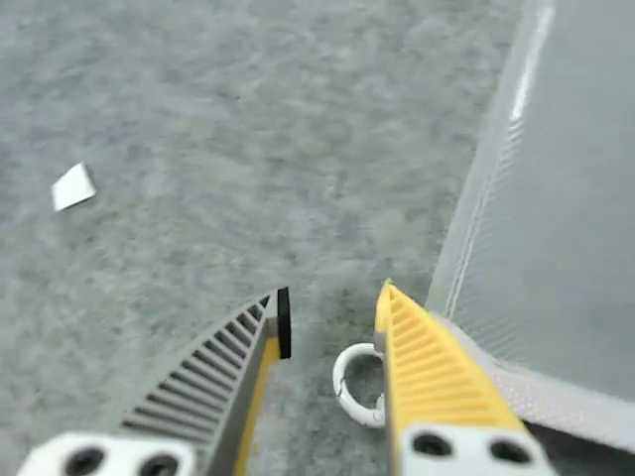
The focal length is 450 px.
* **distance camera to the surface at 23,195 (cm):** 16
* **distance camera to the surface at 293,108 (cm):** 15
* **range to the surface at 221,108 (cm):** 15
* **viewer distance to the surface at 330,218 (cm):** 14
